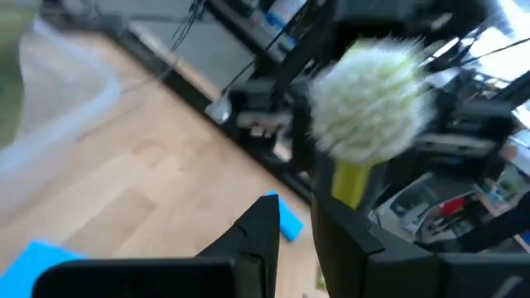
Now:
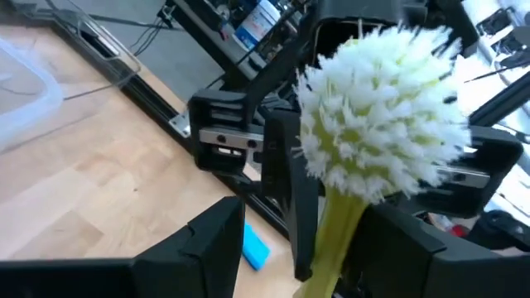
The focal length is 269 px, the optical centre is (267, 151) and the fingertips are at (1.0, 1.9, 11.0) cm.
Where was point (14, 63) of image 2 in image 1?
[80, 64]
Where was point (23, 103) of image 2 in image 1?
[90, 97]
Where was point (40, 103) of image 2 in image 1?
[103, 97]
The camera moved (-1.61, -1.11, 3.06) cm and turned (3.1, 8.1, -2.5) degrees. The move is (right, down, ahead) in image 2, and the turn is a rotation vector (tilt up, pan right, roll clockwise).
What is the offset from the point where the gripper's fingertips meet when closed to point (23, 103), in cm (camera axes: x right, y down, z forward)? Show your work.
Match in image 1: (90, 97)
Lens distortion: small
Corrected for the turn = (90, 97) rotated by (-3.1, -8.1, 2.5) degrees = (35, 98)
Parallax in x = 35 − 23 = 12 px
Pixels from centre = 35 − 267 = -232 px
Depth = (focal length × move right − pixels from centre × move ahead) ÷ parallax = (269 × (-1.61) − (-232) × 3.06) ÷ 12 = (-433.09 − (-709.92)) ÷ 12 = 276.83 ÷ 12 = 23.1 cm
Right of the camera ≈ -21.2 cm
Down from the camera ≈ -4.2 cm
Offset = (right, down, depth) − fingertips = (-21.2, -4.2, 23.1) − (1.0, 1.9, 11.0) = (-22.2, -6.1, 12.1) cm
If I closed now, would that point be between the fingertips? no
